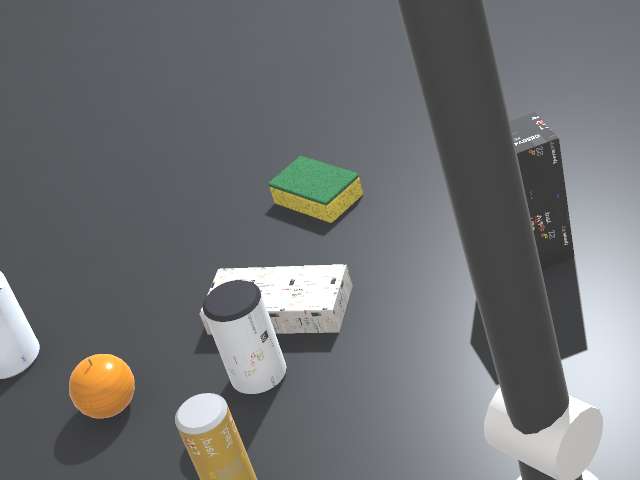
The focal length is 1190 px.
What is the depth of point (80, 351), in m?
1.48
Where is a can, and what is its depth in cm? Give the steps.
Pixel: (245, 336)
Opposite edges: (225, 282), (264, 391)
Apparent span = √((264 - 225)² + (391 - 282)²) = 116 px
Real span ≈ 13.2 cm
Depth = focal length · real span / apparent span = 1190 · 13.2 / 116 = 135.4 cm
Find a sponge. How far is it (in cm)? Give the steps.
Pixel: (316, 188)
Opposite edges: (277, 175), (354, 201)
Apparent span = √((354 - 277)² + (201 - 175)²) = 81 px
Real span ≈ 11.4 cm
Depth = focal length · real span / apparent span = 1190 · 11.4 / 81 = 167.5 cm
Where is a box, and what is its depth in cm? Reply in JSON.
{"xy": [296, 295], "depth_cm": 141.1}
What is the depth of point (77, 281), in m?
1.60
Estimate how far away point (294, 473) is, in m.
1.24
